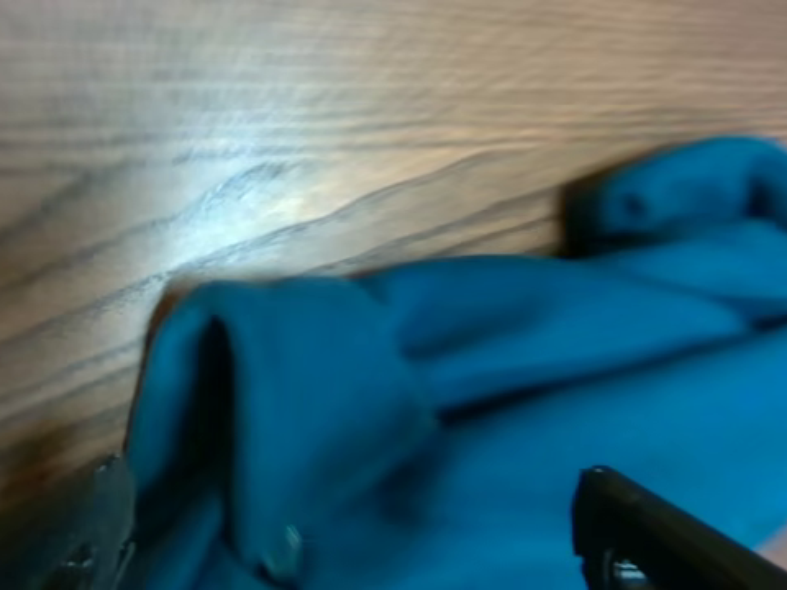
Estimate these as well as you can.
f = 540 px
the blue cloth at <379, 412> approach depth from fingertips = 3.8 cm
